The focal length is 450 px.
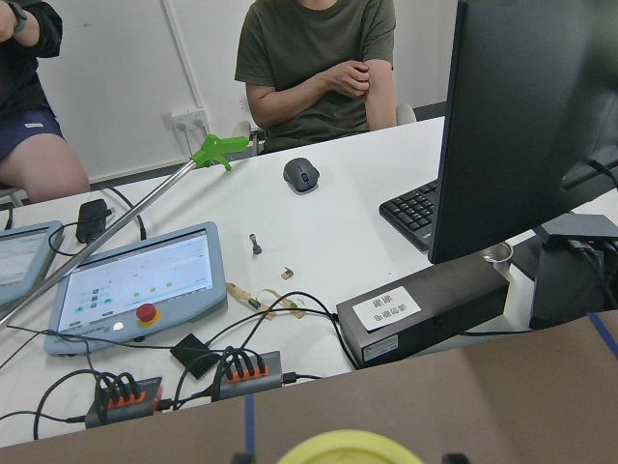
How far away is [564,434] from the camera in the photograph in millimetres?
422

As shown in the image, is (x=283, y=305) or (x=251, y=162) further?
(x=251, y=162)

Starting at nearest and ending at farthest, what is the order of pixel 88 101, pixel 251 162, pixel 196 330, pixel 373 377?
pixel 373 377 < pixel 196 330 < pixel 251 162 < pixel 88 101

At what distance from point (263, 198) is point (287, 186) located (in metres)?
0.06

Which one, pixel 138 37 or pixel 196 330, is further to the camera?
pixel 138 37

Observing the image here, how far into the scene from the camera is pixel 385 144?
3.420 feet

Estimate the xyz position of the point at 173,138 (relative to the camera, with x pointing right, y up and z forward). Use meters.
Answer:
(-0.719, 0.482, 2.346)

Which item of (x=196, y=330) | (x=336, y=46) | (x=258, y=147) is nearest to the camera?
(x=196, y=330)

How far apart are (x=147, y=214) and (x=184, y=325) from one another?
35.4cm

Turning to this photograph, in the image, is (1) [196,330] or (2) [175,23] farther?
(2) [175,23]

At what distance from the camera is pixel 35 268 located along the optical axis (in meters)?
0.85

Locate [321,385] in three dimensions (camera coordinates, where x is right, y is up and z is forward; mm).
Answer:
(12, -172, 498)

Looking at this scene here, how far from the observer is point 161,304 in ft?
2.38

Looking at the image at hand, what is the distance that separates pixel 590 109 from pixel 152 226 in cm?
79.5

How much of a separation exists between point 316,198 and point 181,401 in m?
0.48

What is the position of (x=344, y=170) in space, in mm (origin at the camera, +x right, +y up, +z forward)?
(75, 133, 988)

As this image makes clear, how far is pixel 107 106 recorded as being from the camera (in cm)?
219.5

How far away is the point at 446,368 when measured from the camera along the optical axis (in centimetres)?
49.0

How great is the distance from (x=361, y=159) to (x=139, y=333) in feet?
1.94

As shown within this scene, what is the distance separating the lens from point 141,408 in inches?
23.14

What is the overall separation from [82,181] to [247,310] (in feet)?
2.36

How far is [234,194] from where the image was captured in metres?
0.99

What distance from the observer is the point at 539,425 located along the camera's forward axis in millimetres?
431
